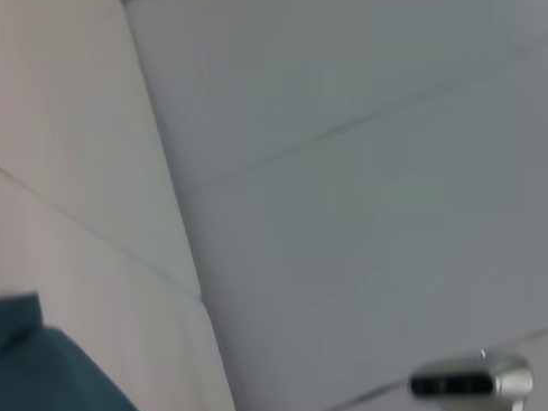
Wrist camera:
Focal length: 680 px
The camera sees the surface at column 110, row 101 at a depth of 93.4 centimetres.
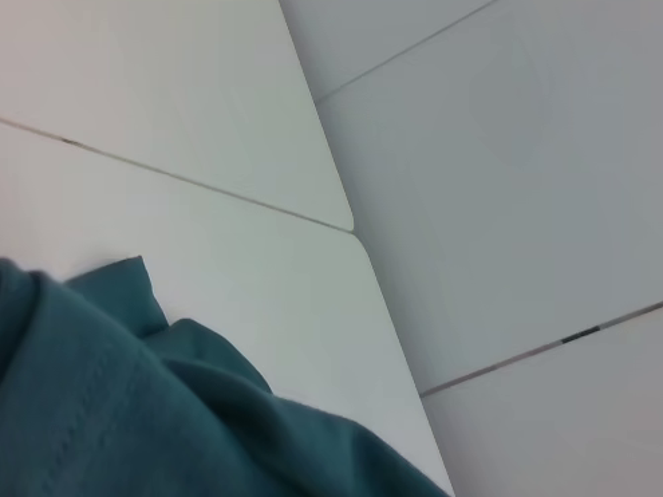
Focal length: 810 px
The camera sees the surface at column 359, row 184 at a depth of 99.0 centimetres.
